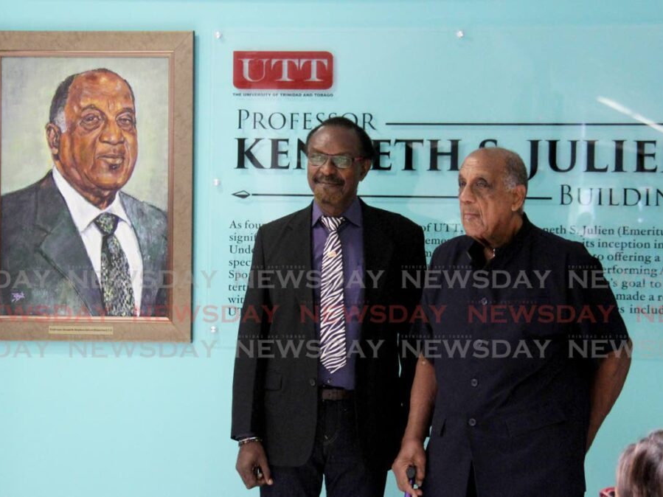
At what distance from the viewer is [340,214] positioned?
7.82ft

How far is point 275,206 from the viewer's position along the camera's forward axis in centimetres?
303

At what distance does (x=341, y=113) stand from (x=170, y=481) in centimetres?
160

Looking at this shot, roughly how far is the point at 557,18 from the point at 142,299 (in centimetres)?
193

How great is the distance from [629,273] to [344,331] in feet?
4.08

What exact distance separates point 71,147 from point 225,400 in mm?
1178

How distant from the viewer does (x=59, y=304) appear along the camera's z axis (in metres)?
3.11

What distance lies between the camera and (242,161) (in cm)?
303

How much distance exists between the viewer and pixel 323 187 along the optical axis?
91.8 inches

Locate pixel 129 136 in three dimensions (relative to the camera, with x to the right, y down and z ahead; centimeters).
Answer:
(-79, -44, 307)

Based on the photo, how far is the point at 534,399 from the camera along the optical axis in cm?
197

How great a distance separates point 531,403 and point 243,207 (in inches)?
58.3

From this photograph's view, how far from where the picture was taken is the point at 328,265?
2.35 metres

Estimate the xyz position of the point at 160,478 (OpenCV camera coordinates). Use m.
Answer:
(-0.68, 0.92, 3.12)

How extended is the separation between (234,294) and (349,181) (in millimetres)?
918

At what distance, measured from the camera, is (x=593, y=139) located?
291 centimetres

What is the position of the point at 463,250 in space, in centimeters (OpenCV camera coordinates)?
(37, 1, 216)

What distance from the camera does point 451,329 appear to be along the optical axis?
6.81 ft
